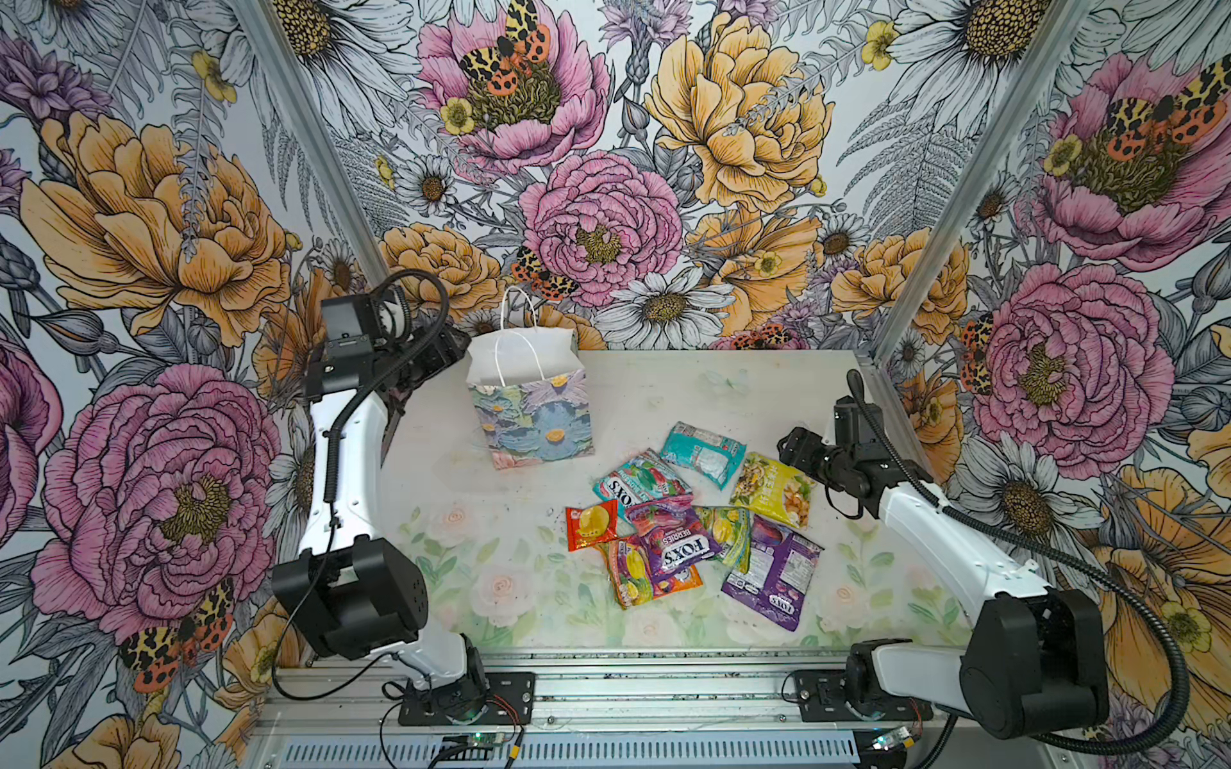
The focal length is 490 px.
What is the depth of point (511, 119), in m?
0.859
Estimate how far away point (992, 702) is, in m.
0.430
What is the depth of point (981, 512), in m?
0.931
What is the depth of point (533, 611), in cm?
84.3
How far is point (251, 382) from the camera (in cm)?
73.5
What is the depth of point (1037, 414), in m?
0.807
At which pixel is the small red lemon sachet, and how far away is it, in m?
(592, 525), 0.932 m
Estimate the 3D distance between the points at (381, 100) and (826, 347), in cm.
110.5
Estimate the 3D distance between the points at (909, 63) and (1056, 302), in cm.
45.1
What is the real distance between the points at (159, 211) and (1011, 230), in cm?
126.8
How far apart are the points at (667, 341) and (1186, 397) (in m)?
0.900
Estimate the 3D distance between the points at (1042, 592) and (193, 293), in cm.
100.9
